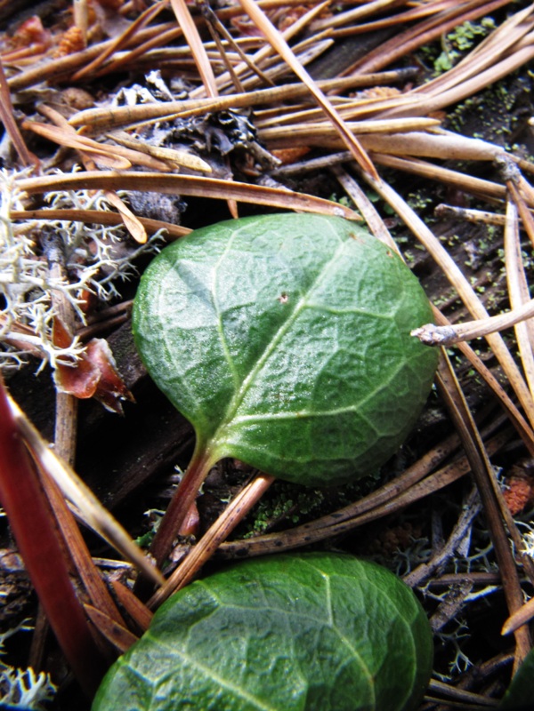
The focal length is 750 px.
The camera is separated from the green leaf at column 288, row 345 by 6.3 centimeters.
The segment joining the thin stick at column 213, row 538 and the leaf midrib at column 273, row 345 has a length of 1.7 centimeters.
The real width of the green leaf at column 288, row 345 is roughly 2.6 centimeters.
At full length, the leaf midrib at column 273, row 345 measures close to 2.0 centimeters.
